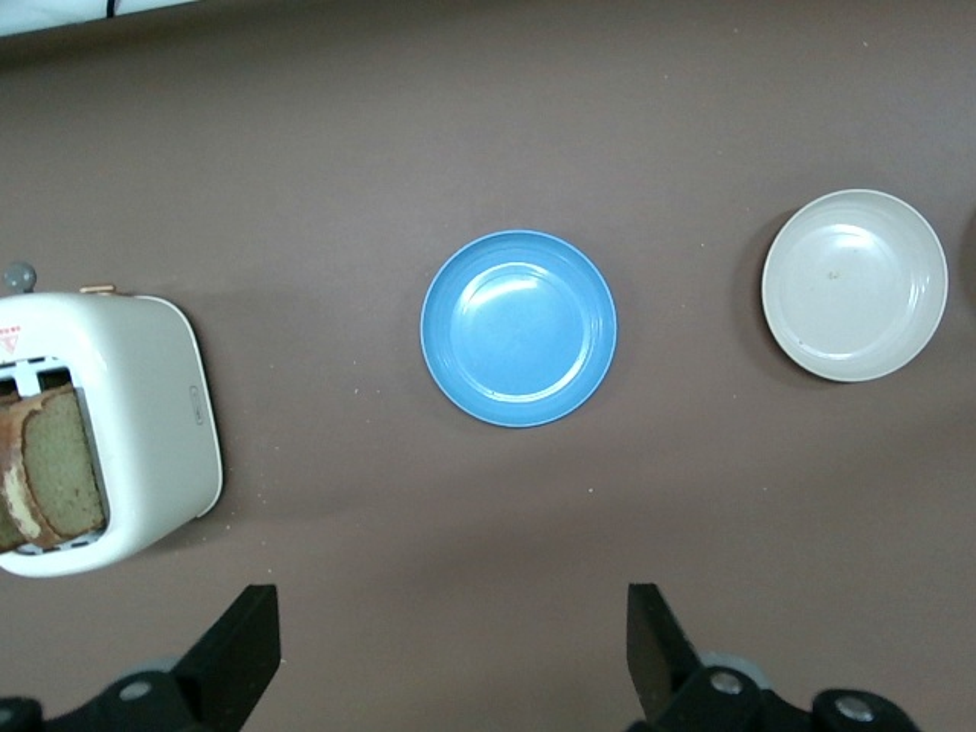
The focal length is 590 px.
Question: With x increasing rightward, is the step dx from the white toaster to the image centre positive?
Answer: yes

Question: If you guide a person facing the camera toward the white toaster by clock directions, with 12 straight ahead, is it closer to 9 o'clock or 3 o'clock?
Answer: 3 o'clock

